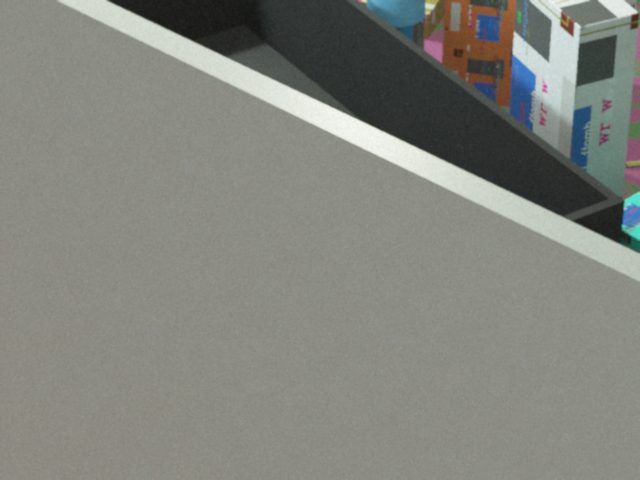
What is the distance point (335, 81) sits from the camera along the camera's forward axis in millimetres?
2235

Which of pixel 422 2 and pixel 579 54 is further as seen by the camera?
pixel 422 2

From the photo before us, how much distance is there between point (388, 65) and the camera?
2138 mm

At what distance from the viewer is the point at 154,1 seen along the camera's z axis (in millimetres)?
2288

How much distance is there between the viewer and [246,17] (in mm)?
2355

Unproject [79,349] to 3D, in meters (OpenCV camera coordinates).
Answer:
(-0.163, 0.074, 1.583)

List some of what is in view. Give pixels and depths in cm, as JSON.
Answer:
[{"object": "box", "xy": [577, 80], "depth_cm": 200.4}]

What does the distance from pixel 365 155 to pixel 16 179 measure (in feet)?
1.115

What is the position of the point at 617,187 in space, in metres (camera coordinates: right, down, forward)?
(0.267, -0.047, 2.093)

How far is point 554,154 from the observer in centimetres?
195.0

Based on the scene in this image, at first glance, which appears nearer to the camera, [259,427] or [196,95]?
[196,95]

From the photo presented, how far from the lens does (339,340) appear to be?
1.381 m

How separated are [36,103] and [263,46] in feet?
2.801

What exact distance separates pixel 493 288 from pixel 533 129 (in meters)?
0.847

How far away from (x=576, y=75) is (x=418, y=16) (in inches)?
8.97

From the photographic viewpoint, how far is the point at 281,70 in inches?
90.19

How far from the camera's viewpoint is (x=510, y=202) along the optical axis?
4.092ft
